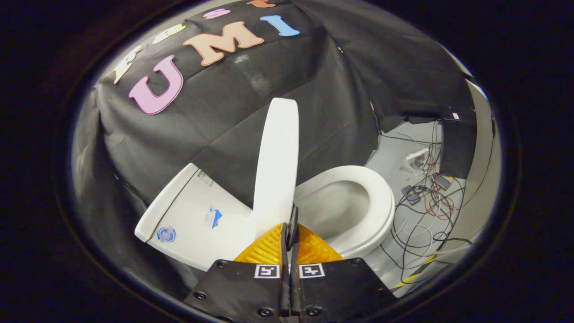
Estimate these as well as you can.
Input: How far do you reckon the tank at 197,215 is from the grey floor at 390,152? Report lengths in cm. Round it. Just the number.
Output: 113
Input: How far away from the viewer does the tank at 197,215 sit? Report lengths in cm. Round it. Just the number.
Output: 31
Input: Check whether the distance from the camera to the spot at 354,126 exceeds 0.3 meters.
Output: Yes.
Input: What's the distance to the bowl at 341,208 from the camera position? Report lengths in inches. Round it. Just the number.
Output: 18
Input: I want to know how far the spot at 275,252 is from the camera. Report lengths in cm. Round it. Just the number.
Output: 9
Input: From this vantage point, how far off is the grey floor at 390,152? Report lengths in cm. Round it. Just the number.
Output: 86
